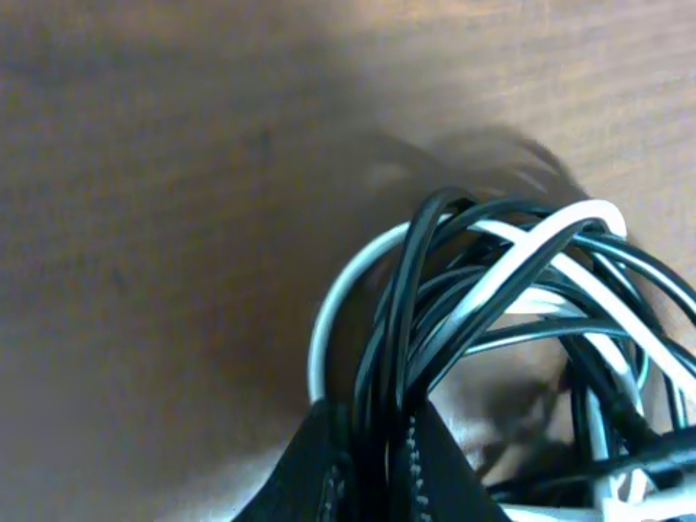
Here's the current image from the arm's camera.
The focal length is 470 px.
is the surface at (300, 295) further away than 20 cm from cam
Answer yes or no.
no

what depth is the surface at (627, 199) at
11.1 cm

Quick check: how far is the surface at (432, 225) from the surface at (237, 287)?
4.0 cm

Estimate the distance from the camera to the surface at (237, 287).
9.4 cm

